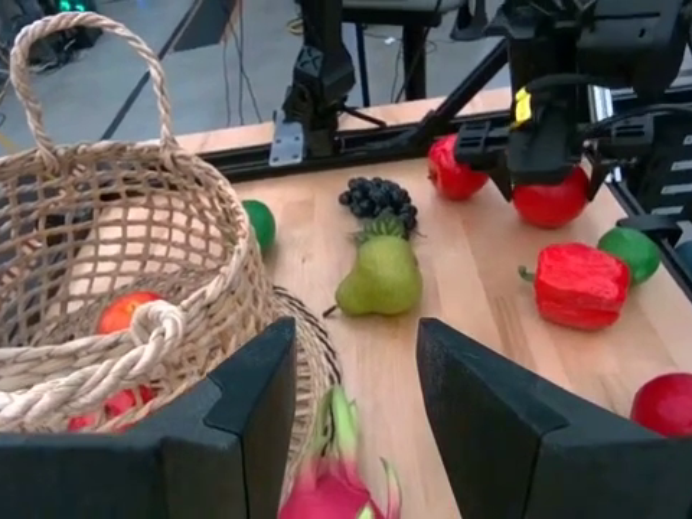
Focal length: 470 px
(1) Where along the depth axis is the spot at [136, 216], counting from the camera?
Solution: roughly 20.6 inches
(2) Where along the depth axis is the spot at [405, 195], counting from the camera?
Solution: roughly 23.1 inches
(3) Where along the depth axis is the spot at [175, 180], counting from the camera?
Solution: roughly 17.8 inches
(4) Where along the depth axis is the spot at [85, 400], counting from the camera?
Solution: roughly 6.1 inches
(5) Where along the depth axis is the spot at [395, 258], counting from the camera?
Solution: roughly 18.5 inches
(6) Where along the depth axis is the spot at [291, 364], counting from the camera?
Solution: roughly 3.7 inches
